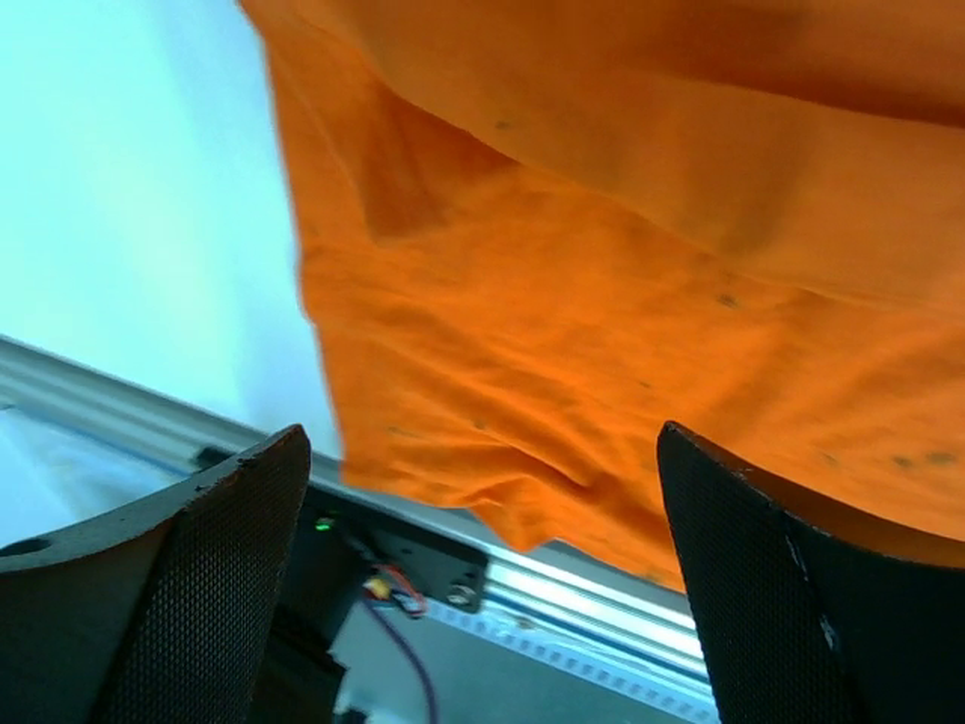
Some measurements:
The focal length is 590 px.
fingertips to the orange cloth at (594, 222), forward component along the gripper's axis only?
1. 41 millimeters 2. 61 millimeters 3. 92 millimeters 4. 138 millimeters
2. 61 millimeters
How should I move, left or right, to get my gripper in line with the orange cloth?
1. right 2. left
1. right
